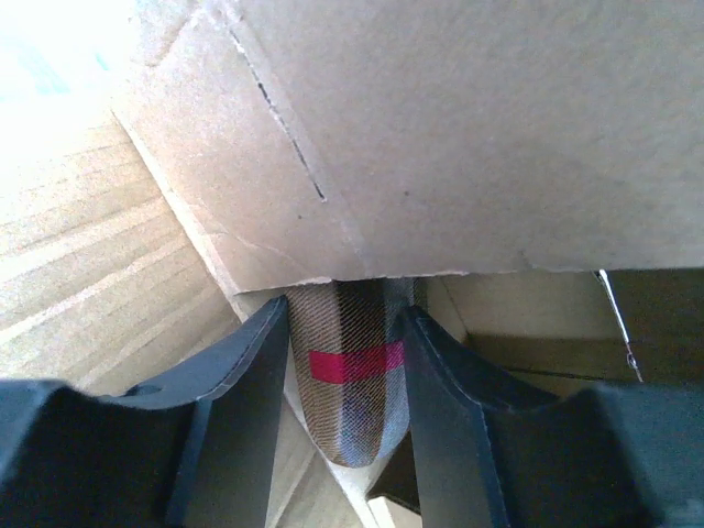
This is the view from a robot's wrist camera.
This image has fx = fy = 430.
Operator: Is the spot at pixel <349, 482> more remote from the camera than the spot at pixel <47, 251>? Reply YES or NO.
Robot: YES
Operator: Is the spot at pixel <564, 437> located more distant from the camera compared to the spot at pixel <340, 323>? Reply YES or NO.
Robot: NO
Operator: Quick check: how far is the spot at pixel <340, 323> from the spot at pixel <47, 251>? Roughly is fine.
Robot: Around 89 millimetres
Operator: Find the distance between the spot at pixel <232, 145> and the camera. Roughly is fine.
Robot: Around 110 millimetres
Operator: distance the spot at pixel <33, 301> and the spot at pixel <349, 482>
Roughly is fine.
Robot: Around 134 millimetres
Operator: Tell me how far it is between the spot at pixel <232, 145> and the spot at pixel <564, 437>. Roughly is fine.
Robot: Around 100 millimetres
